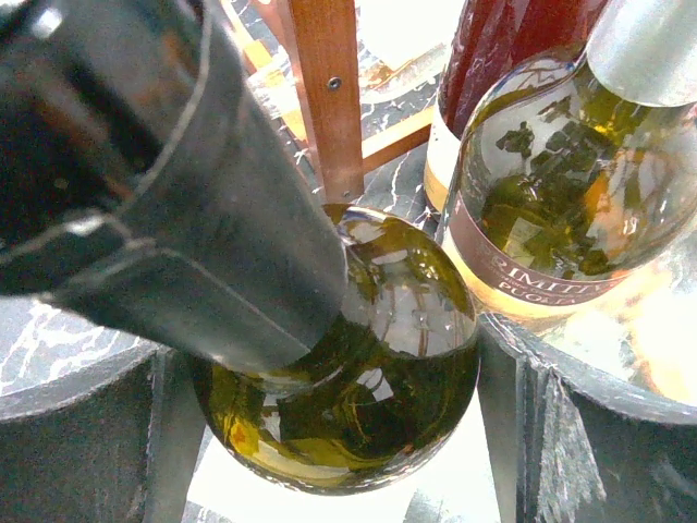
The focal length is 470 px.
1. Which side of the gripper, left or right, faces away from the metallic cap at column 664, row 44 in the camera image?
Left.
2. Would the wine bottle at column 508, row 27 need a longer hook than the metallic cap at column 664, row 44 to pull it in to the camera?
Yes.
3. Suppose a laser rangefinder on the camera measures both. Which reflection returns sooner, the metallic cap at column 664, row 44 or the wine bottle at column 508, row 27?
The metallic cap.
